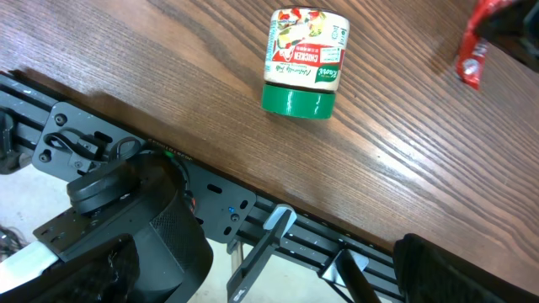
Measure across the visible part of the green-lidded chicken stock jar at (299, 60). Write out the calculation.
Real span ≈ 6.2 cm
Opposite edges: (266, 56), (341, 67)
Apparent span = √((341 - 266)² + (67 - 56)²) = 76 px
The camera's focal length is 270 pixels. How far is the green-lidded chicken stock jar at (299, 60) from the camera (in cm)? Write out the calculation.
Distance = focal length · real span / apparent span = 270 · 6.2 / 76 = 22.0 cm
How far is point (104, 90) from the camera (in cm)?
25.7
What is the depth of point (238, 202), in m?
0.275
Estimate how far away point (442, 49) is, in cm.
29.5
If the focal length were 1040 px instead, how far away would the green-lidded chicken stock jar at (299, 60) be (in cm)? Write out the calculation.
Distance = focal length · real span / apparent span = 1040 · 6.2 / 76 = 84.8 cm
